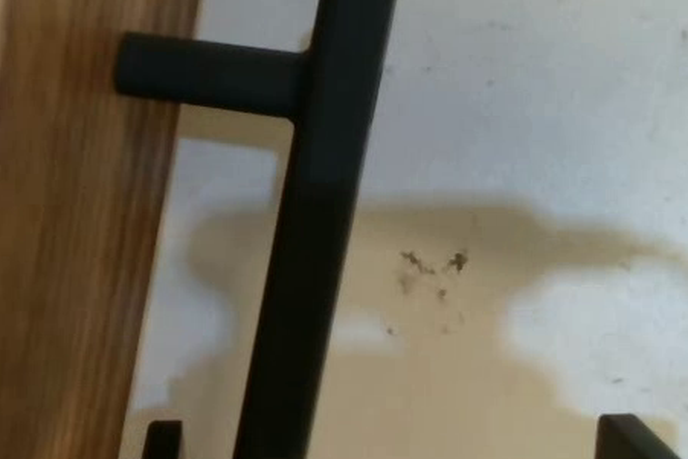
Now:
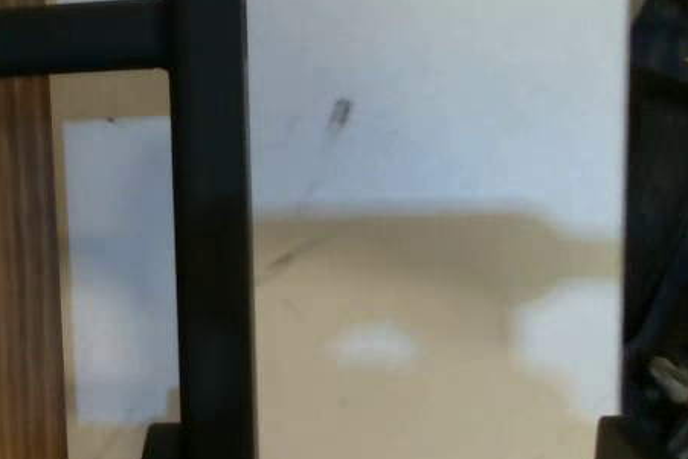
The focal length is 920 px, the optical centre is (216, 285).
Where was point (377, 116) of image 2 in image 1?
out of view
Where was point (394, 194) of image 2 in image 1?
out of view
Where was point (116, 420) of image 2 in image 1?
out of view
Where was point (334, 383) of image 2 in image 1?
out of view
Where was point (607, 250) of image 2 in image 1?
out of view
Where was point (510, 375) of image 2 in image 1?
out of view
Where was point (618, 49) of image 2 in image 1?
out of view
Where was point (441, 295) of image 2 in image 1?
out of view
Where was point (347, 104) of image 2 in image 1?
out of view
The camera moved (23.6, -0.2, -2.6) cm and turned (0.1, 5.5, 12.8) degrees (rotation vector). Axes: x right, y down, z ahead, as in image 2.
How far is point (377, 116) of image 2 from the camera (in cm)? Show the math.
Match in image 1: out of view, so can't triangulate
Depth by eye ≈ 24.0 cm
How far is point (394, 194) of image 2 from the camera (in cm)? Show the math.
Match in image 1: out of view, so can't triangulate
Depth by eye ≈ 24.1 cm
